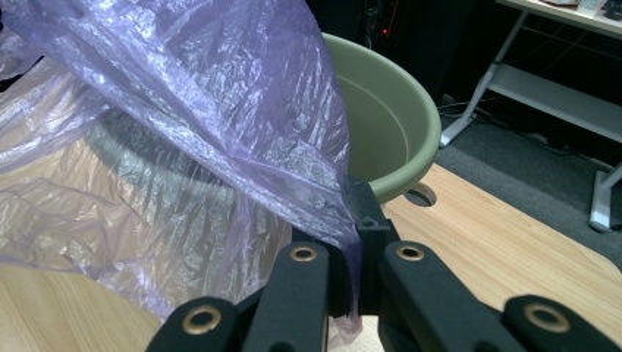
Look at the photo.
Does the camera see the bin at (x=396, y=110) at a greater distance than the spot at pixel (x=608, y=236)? no
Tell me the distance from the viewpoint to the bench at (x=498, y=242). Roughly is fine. 0.4 m
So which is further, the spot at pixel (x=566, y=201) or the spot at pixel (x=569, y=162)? the spot at pixel (x=569, y=162)
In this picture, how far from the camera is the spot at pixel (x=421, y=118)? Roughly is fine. 0.2 m
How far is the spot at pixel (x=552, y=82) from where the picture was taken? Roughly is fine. 1.6 m
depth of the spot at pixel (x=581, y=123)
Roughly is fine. 1.6 m
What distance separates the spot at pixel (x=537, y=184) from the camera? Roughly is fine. 1.6 m
